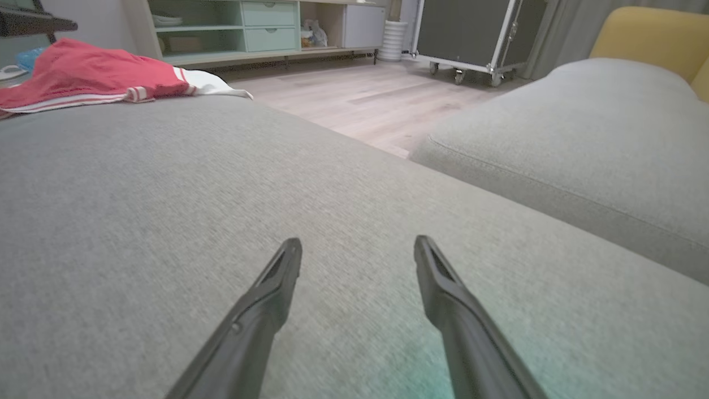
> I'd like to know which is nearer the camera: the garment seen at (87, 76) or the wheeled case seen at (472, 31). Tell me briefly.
The closer one is the garment.
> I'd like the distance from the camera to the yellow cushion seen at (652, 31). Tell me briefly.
Its depth is about 1.71 m.
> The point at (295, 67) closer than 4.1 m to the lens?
Yes.
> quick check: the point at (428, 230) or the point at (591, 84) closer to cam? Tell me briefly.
The point at (428, 230) is the nearer one.
